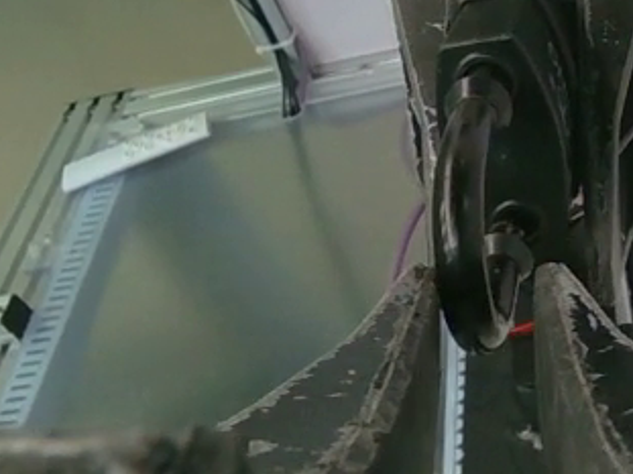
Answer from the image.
is point (518, 438) behind point (414, 27) depth-wise
Reply YES or NO.
=> YES
closer to camera: point (471, 39) or point (255, 147)?
=> Looks like point (471, 39).
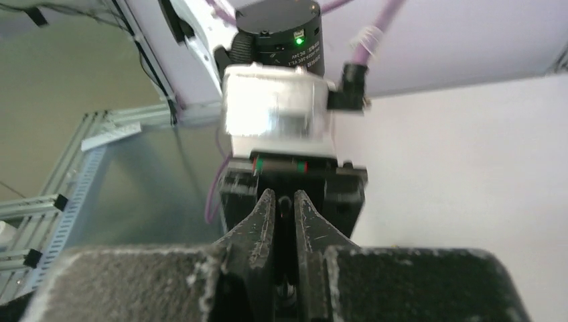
is point (108, 74) behind point (185, 163) depth-wise
Reply YES or NO.
=> YES
closer to camera: point (313, 106) or point (461, 237)?
=> Looks like point (313, 106).
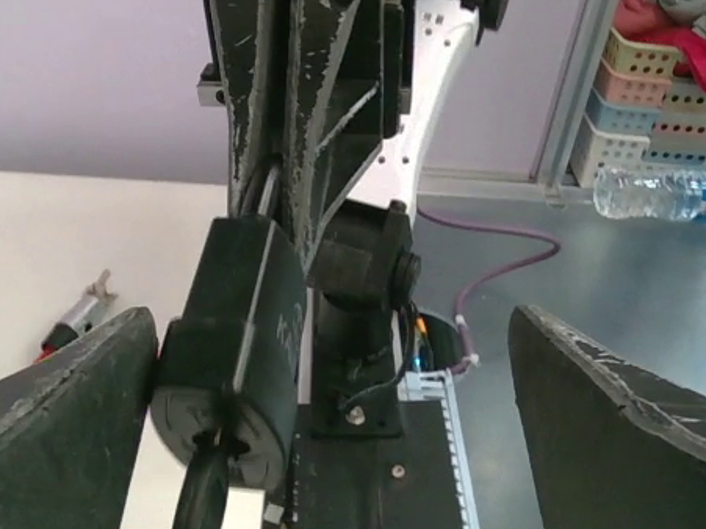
is point (579, 500) behind point (493, 41) depth-wise
Reply YES or NO.
=> NO
closer to camera: point (489, 514) or point (38, 224)?
=> Looks like point (489, 514).
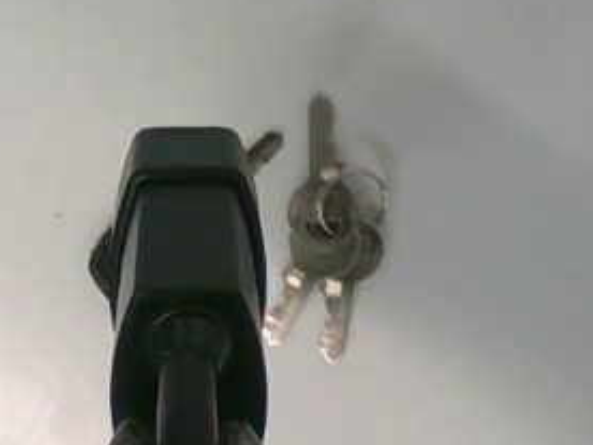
is point (493, 364) behind point (237, 325) depth-wise
Reply YES or NO.
=> YES
closer to camera: point (140, 162) or point (531, 162)?
=> Looks like point (140, 162).
